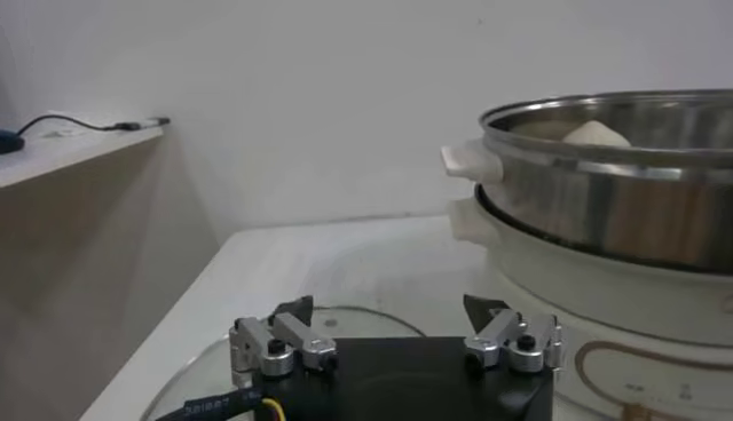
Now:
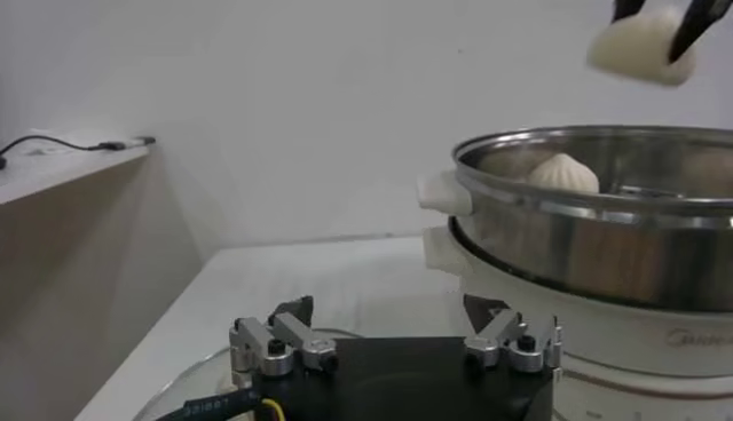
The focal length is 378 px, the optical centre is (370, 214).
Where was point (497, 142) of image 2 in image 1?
[526, 110]
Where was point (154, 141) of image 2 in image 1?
[168, 121]
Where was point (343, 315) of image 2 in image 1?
[364, 293]
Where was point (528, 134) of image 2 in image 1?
[559, 102]
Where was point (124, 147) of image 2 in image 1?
[139, 127]
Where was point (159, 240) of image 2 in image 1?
[177, 222]
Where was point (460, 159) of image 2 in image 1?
[490, 124]
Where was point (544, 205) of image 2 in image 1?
[582, 165]
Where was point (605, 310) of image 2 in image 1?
[651, 276]
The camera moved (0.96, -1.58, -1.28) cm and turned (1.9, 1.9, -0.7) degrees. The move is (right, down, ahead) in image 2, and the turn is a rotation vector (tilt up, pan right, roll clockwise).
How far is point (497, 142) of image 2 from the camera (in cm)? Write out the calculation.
Same point in image 1: (526, 110)
Lens distortion: small
Corrected for the turn = (526, 110) rotated by (-1.9, -1.9, 0.7) degrees = (511, 126)
Disparity in y = 126 − 142 = -16 px
Pixels from centre = 126 − 214 = -88 px
Depth = (focal length × move down − pixels from centre × move ahead) ÷ disparity = (378 × (-1.58) − (-88) × (-1.28)) ÷ (-16) = (-597.24 − 112.64) ÷ (-16) = -709.88 ÷ (-16) = 44.4 cm
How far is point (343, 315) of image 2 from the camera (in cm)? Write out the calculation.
Same point in image 1: (364, 293)
Lens distortion: small
Corrected for the turn = (364, 293) rotated by (-1.9, -1.9, 0.7) degrees = (350, 306)
Disparity in y = 306 − 315 = -9 px, too small to triangulate
Depth ≈ 50.1 cm
